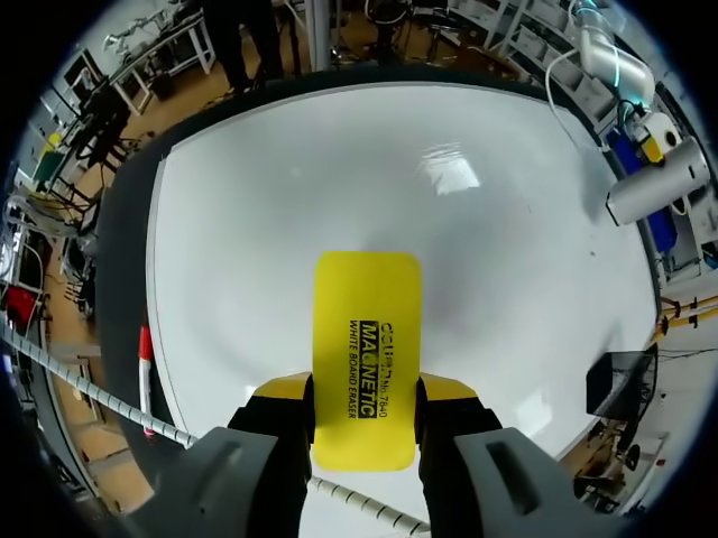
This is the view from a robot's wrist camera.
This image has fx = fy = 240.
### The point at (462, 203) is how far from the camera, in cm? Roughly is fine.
22 cm

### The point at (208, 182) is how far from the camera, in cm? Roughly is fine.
22 cm

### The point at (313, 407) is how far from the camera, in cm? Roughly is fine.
9 cm

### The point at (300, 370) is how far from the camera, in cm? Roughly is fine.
18 cm

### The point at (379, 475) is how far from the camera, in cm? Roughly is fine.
16 cm

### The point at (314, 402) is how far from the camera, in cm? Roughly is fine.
9 cm

